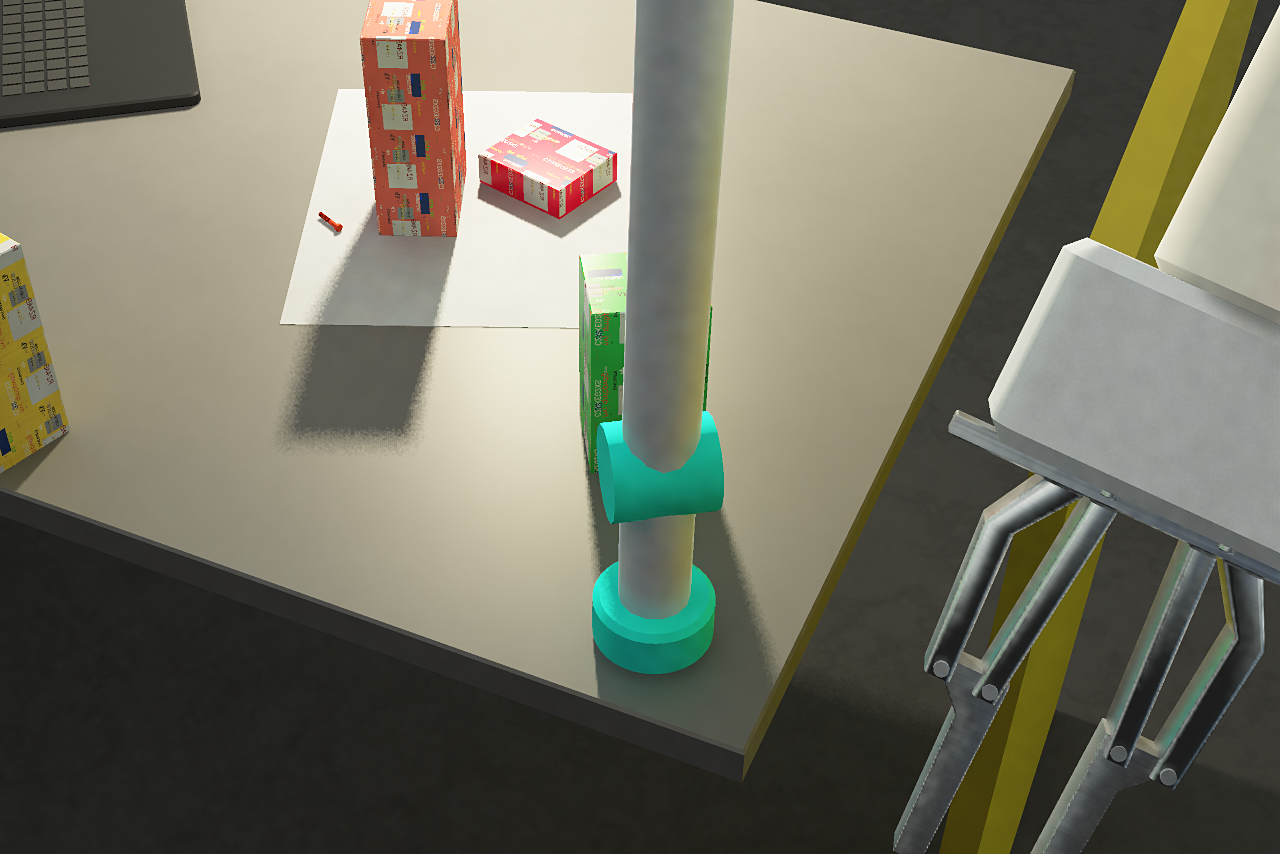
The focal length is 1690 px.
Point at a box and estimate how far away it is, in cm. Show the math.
Pixel: (548, 168)
Endpoints: (494, 145), (600, 191)
Size in pixels = √((600 − 494)² + (191 − 145)²) = 116 px
Actual size ≈ 9.6 cm
Depth = focal length × actual size / size in pixels = 1690 × 9.6 / 116 = 139.9 cm
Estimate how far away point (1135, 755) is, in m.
0.48
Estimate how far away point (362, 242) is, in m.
1.34
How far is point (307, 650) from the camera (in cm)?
215.5
